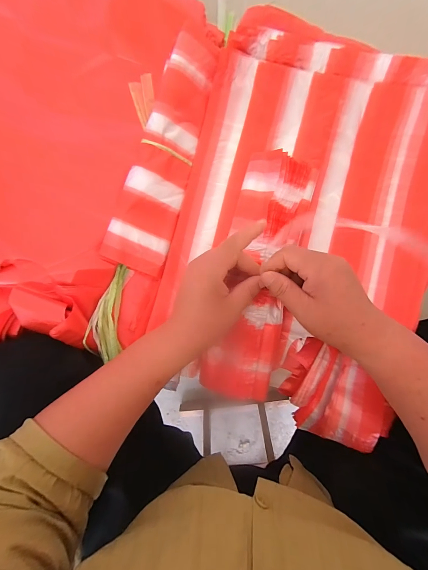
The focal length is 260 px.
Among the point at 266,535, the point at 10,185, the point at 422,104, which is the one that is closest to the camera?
the point at 266,535

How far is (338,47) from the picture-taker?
321 millimetres

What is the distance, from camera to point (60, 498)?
241 millimetres

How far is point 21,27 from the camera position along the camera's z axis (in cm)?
35.8

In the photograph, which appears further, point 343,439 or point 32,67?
point 32,67

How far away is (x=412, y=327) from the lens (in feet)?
1.07

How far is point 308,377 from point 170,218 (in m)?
0.29

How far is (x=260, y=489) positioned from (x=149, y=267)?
0.937 feet

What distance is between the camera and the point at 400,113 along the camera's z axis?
0.33 m

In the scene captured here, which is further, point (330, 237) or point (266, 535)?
point (330, 237)

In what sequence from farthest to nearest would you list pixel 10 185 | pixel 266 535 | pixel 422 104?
pixel 10 185
pixel 422 104
pixel 266 535

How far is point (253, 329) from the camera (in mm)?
317

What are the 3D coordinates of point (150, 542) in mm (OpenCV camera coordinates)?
(-56, 228, 233)

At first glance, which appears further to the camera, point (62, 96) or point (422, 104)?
point (62, 96)

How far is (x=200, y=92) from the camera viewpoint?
1.130 ft

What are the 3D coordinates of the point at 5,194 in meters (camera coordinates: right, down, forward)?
(-0.286, -0.125, 0.360)

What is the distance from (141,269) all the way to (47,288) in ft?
0.45

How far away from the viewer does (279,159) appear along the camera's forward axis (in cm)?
30.2

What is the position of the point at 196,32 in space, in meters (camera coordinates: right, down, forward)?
(-0.022, -0.321, 0.333)

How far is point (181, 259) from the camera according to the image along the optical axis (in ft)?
1.15

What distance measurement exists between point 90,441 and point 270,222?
29.5cm

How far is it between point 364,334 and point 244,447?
688mm

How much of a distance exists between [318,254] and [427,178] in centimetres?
21.9
